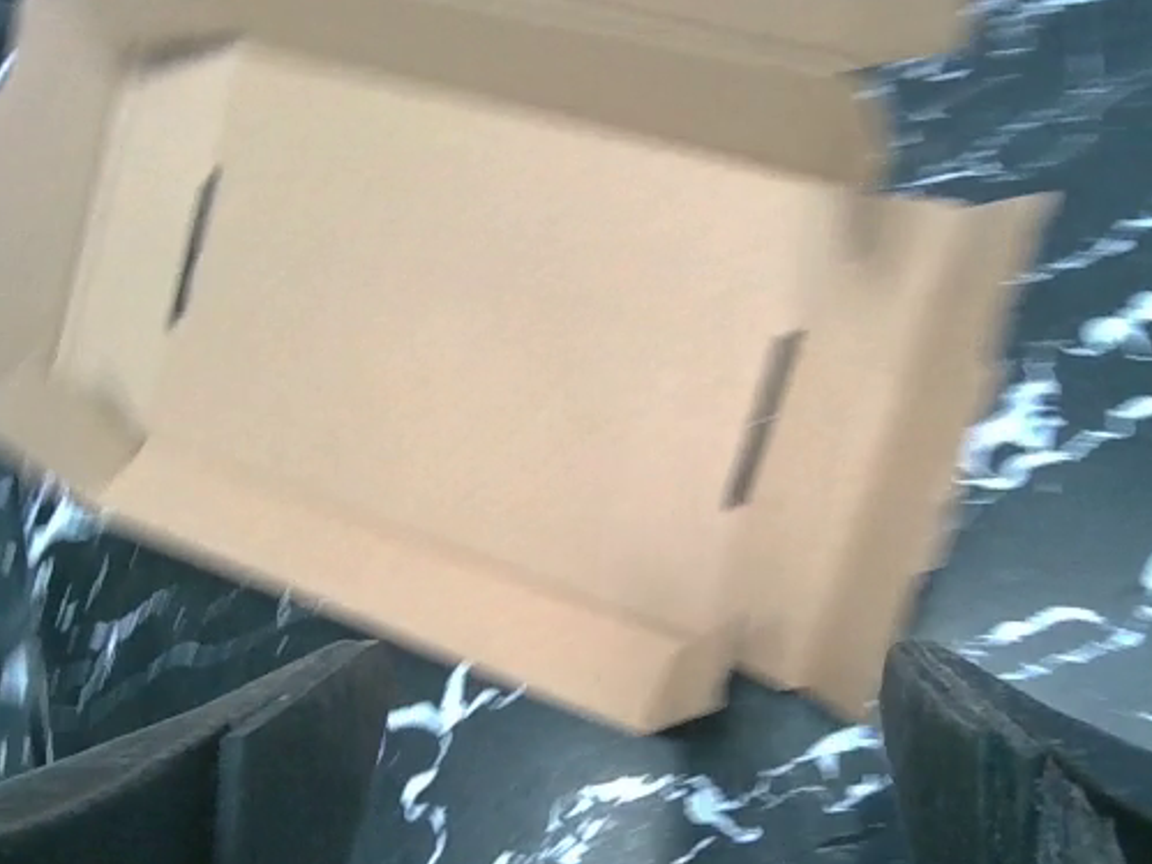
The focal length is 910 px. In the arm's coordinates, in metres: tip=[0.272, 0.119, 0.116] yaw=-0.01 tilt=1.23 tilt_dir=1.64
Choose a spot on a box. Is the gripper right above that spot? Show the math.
Box: at (506, 326)
Going straight down, the gripper lands at: (719, 749)
Gap right in the image ~ -0.055 m
Gap up in the image ~ 0.120 m
Image right, in the arm's axes = (cos(yaw), sin(yaw)) = (cos(-0.01), sin(-0.01)) = (1.000, -0.010)
Image up, in the arm's axes = (-sin(yaw), cos(yaw)) = (0.010, 1.000)
Move = gap right * image right + gap up * image up = -0.055 * (1.000, -0.010) + 0.120 * (0.010, 1.000) = (-0.054, 0.121) m
Target = tip + move = (0.272, 0.119) + (-0.054, 0.121) = (0.218, 0.240) m
Length of the move = sqrt((-0.054)**2 + 0.121**2) = 0.133 m
Lined up (within 0.02 m)? 0.133 >= 0.02, so no
